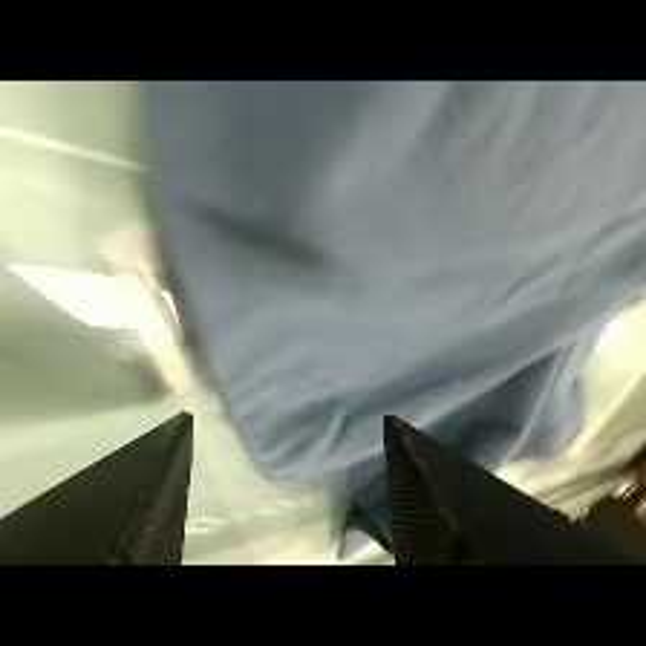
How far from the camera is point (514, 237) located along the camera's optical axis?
24.8cm

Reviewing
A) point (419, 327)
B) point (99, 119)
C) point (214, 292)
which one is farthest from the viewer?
point (419, 327)

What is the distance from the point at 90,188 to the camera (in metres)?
0.131

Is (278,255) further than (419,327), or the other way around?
(419,327)

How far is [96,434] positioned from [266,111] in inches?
3.55

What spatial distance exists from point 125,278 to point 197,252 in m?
0.018

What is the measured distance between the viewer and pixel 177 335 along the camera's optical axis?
17.1 centimetres

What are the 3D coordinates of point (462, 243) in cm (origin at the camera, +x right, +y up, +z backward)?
(5.3, 3.0, -22.9)

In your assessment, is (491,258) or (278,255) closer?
(278,255)

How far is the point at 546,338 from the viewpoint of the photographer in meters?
0.322

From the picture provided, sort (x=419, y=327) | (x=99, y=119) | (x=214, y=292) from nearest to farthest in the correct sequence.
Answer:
1. (x=99, y=119)
2. (x=214, y=292)
3. (x=419, y=327)

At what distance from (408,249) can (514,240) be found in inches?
2.34

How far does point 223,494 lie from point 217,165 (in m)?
0.125

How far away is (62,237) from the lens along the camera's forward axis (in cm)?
13.4

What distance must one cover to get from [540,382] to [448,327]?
0.398 ft

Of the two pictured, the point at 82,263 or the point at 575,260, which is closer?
the point at 82,263

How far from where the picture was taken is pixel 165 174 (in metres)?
0.139

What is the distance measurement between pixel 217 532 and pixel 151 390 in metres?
0.090

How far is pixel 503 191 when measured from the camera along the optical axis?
223mm

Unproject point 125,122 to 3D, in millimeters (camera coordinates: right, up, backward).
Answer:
(-32, 39, -127)

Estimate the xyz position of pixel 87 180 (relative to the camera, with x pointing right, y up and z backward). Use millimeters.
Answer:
(-40, 29, -130)

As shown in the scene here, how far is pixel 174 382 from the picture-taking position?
181mm

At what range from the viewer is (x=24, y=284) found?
13.6cm
